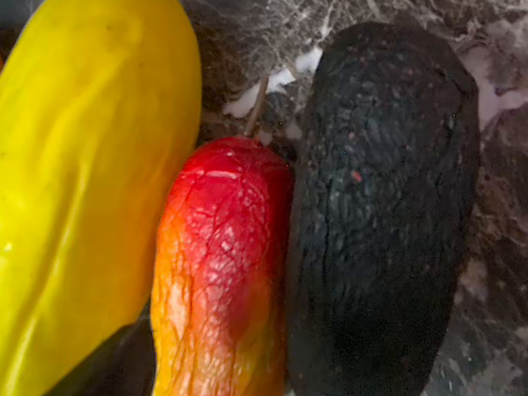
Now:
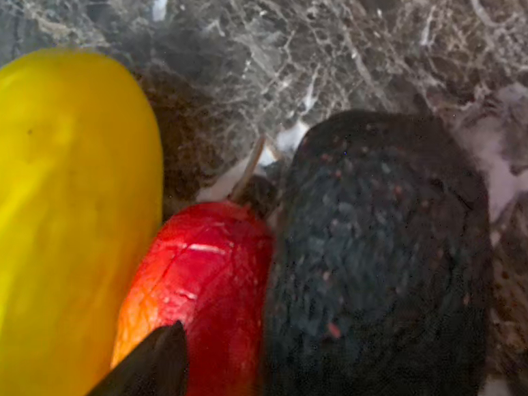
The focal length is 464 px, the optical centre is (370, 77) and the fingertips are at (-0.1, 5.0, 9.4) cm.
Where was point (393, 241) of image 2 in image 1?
[405, 110]
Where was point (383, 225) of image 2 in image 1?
[398, 98]
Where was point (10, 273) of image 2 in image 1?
[96, 137]
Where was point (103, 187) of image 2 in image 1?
[163, 81]
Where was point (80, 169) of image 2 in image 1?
[147, 63]
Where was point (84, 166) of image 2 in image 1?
[150, 62]
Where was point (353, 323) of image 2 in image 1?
[371, 171]
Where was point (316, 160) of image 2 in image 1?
[343, 53]
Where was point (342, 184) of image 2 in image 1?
[365, 68]
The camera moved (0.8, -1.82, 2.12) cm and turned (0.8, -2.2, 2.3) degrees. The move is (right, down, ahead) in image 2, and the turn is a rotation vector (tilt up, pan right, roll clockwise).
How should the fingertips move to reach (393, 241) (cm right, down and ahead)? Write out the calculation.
Match in image 1: (405, 110)
Lens distortion: small
Corrected for the turn = (405, 110) rotated by (-0.8, 2.2, -2.3) degrees = (424, 115)
Parallax in y = 115 - 241 = -126 px
Pixels from centre = 115 - 77 = 38 px
Depth = (focal length · move down - pixels from centre · move ahead) / parallax = (464 · (-1.82) - 38 · 2.12) / (-126) = (-844.48 - 80.56) / (-126) = -925.04 / (-126) = 7.3 cm
Right of the camera ≈ 0.4 cm
Down from the camera ≈ 2.4 cm
Offset = (right, down, depth) - fingertips = (0.4, 2.4, 7.3) - (-0.1, 5.0, 9.4) = (0.5, -2.6, -2.1) cm
Between the fingers? no
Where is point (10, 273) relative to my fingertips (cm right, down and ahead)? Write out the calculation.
Match in image 1: (96, 137)
Lens distortion: small
Corrected for the turn = (96, 137) rotated by (-0.8, 2.2, -2.3) degrees = (122, 153)
Parallax in y = 153 - 273 = -120 px
Pixels from centre = 153 - 77 = 76 px
Depth = (focal length · move down - pixels from centre · move ahead) / parallax = (464 · (-1.82) - 76 · 2.12) / (-120) = (-844.48 - 161.12) / (-120) = -1005.6 / (-120) = 8.4 cm
Right of the camera ≈ -6.6 cm
Down from the camera ≈ 3.3 cm
Offset = (right, down, depth) - fingertips = (-6.6, 3.3, 8.4) - (-0.1, 5.0, 9.4) = (-6.5, -1.7, -1.0) cm
Between the fingers? no
